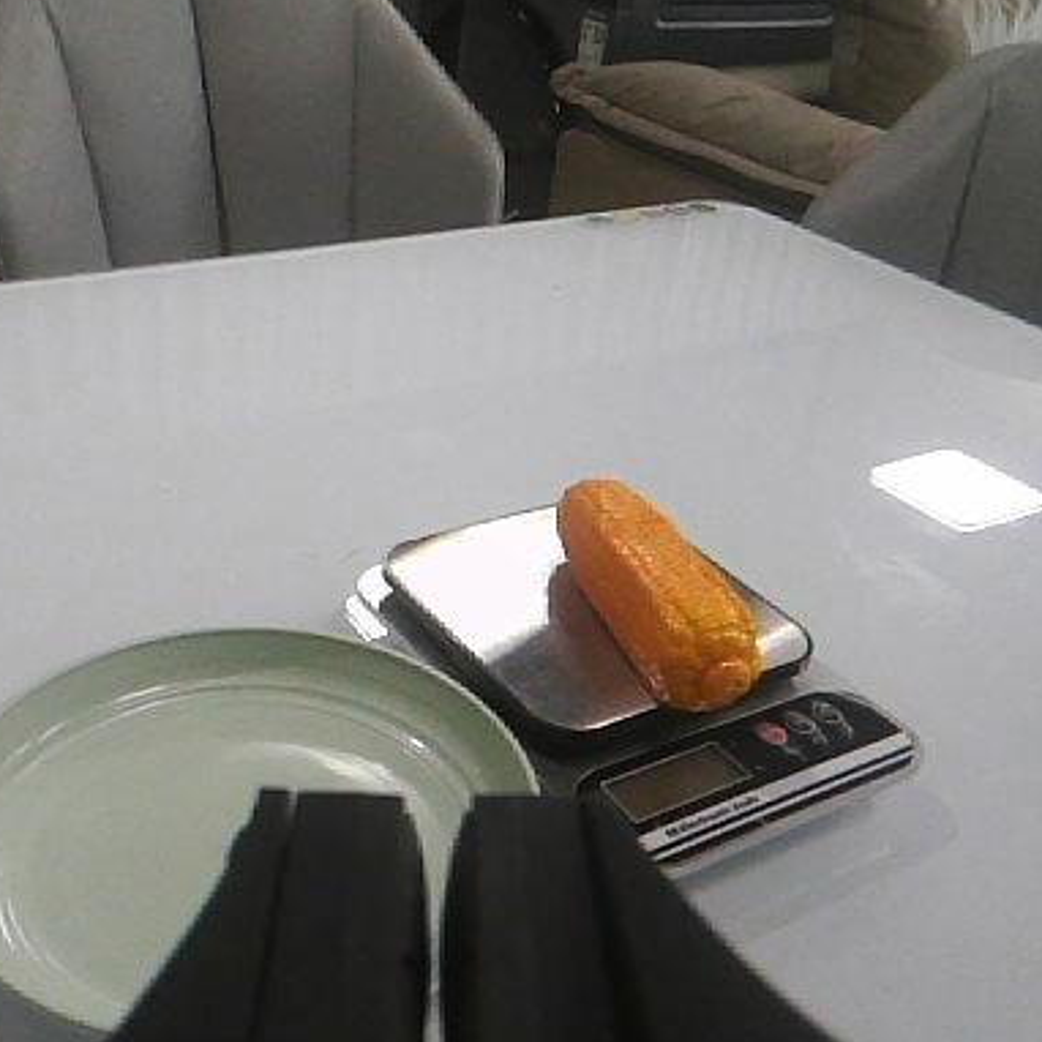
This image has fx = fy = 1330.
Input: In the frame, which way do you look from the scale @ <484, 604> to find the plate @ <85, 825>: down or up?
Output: down
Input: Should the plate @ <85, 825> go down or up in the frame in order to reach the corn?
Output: up
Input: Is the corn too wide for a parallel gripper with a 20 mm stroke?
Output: yes
